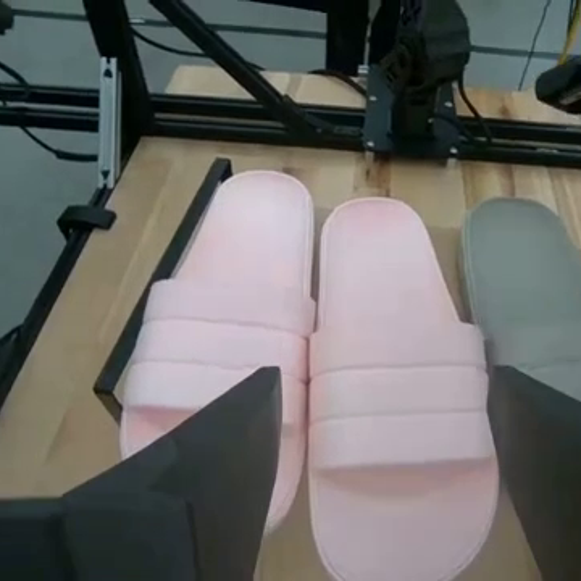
Suppose a robot drags the pale pink slide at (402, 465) a little to the right. Relative to the image, is that away from the centre or toward the centre?
Answer:
away from the centre
If the right half of the photo were blacked out, could you still see the pale pink slide?
Answer:
no
